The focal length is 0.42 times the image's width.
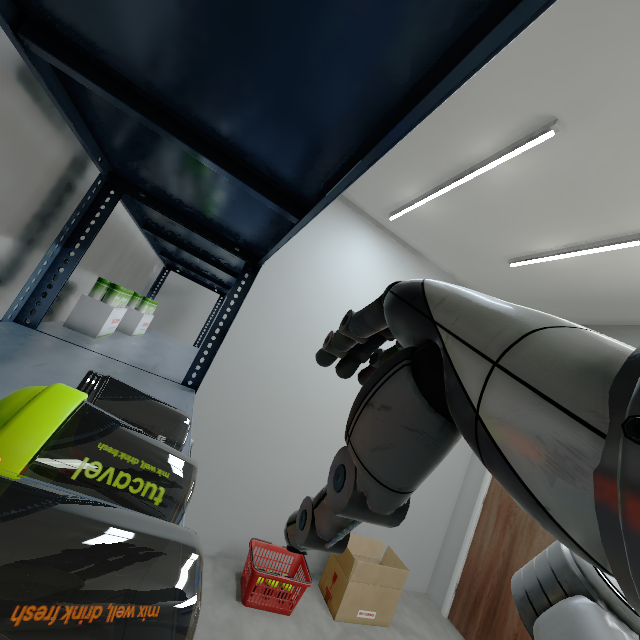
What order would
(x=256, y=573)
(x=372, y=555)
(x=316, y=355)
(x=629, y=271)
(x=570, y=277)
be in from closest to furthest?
(x=316, y=355)
(x=256, y=573)
(x=629, y=271)
(x=570, y=277)
(x=372, y=555)

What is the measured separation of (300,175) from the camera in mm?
385

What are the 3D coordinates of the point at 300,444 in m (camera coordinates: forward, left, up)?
(2.296, 0.155, -0.991)

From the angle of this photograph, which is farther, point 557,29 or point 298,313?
point 298,313

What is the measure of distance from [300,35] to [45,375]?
0.540 meters

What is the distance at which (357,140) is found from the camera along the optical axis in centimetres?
29.1

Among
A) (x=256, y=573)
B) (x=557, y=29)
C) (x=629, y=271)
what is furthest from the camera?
(x=629, y=271)

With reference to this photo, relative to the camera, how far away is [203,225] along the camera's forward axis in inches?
29.92

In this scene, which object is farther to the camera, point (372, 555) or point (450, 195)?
point (372, 555)

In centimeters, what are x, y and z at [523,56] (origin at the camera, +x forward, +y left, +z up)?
(112.5, -79.4, 102.8)

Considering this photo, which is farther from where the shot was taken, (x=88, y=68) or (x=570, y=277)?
(x=570, y=277)

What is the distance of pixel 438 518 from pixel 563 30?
3.506 metres

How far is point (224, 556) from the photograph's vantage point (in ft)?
6.814

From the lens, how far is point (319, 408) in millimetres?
2359

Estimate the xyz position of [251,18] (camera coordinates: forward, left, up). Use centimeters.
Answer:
(22.6, 5.4, 23.6)

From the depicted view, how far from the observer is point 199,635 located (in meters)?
1.490

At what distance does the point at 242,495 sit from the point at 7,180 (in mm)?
2229

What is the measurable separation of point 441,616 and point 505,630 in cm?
54.9

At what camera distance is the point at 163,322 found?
1928 mm

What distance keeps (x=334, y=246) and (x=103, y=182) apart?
1.867 m

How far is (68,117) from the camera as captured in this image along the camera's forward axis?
0.461 metres

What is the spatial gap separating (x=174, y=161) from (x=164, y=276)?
1.472 metres

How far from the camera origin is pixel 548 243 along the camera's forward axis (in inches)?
77.07
